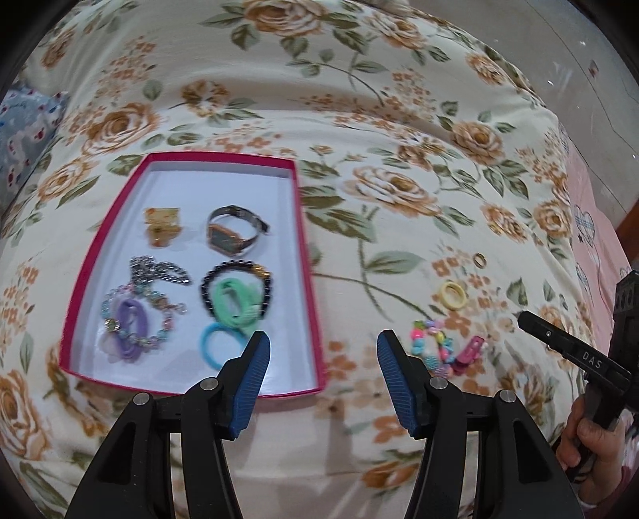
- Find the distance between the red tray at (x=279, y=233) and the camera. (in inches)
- 10.3 in
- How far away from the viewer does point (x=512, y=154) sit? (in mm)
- 494 mm
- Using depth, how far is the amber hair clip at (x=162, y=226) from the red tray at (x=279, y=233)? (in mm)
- 126 mm
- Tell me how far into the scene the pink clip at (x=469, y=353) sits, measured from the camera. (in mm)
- 209 mm
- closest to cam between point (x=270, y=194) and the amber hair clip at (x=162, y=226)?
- the amber hair clip at (x=162, y=226)
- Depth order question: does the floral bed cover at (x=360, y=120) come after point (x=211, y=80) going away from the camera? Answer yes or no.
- yes
